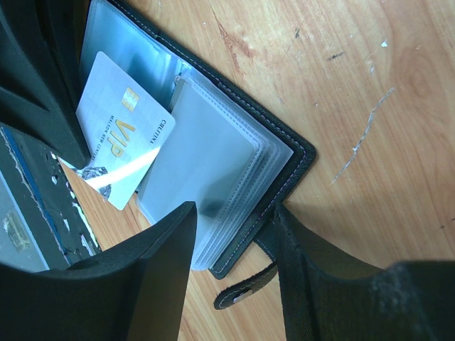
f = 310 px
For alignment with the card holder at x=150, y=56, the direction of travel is left.
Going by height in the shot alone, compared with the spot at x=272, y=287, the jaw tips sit higher.
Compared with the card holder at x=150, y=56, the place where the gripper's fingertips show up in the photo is lower.
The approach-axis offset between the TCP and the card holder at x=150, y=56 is 6 centimetres.
